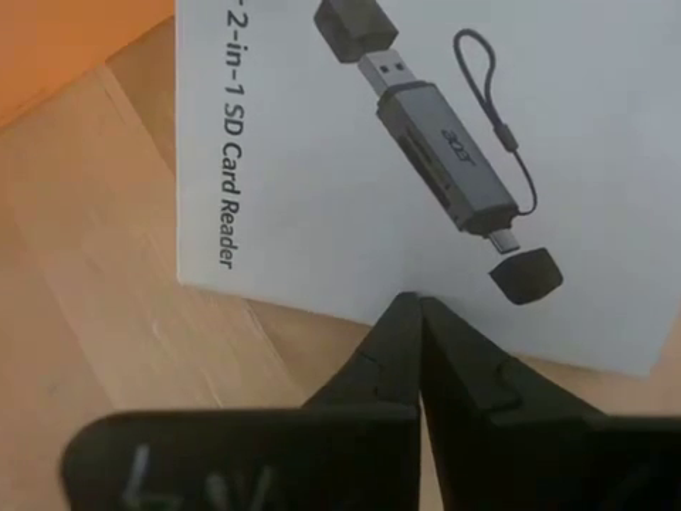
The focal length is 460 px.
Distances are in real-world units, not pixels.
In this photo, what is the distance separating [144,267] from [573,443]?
10.9 cm

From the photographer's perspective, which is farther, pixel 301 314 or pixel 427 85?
pixel 301 314

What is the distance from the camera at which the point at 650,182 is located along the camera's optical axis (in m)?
0.088

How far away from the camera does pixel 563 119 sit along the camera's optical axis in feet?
0.288

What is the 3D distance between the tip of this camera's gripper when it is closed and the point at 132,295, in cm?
7.3

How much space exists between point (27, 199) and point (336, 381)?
106 mm

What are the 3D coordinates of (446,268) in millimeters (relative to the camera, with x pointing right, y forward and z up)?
(24, 104, -3)

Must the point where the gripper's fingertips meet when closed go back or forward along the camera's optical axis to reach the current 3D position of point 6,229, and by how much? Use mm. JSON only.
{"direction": "forward", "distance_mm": 19}

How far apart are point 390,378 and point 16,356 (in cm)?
10.5

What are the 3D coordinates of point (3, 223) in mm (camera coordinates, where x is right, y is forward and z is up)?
(-88, 128, 8)

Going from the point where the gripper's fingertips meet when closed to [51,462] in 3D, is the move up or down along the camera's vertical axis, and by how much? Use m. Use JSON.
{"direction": "down", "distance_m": 0.033}

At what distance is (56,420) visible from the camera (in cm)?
12.1

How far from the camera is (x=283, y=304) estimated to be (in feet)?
0.378

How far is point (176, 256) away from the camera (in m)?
0.118

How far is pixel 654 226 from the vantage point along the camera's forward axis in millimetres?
91

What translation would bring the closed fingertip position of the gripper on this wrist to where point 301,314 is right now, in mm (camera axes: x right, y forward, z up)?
(-29, 8, 4)

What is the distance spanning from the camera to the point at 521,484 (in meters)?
0.050

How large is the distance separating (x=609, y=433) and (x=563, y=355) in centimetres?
7.6

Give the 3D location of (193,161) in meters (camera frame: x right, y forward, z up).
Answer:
(-0.033, 0.108, 0.021)

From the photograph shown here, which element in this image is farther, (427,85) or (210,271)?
(210,271)

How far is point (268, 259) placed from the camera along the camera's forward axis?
11.2 cm

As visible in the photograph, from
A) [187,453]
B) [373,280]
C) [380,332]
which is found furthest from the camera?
[373,280]

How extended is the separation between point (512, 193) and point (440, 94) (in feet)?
0.083

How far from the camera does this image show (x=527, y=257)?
0.099 metres

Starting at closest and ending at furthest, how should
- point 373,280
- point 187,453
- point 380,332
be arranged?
point 187,453 < point 380,332 < point 373,280

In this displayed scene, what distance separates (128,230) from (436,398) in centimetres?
8.8
